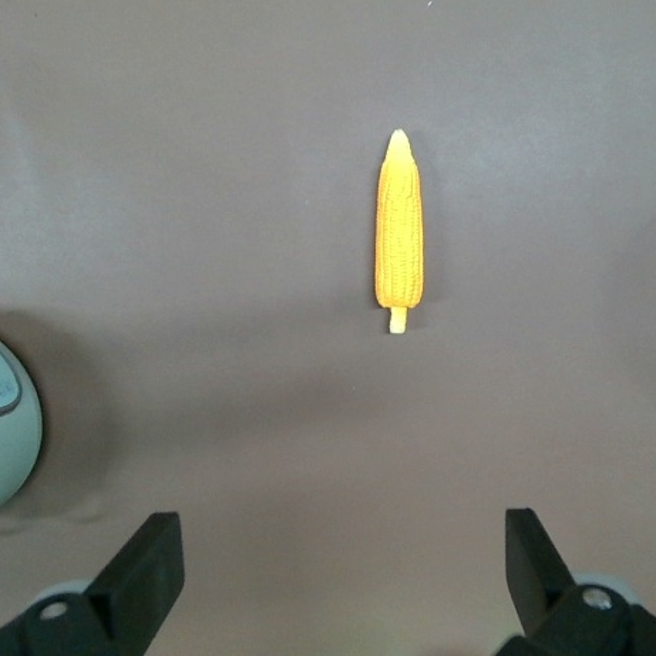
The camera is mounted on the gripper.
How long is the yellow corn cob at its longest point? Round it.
around 21 centimeters
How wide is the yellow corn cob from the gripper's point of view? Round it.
around 5 centimeters
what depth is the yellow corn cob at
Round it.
around 56 centimeters
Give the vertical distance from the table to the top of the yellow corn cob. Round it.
around 4 centimeters
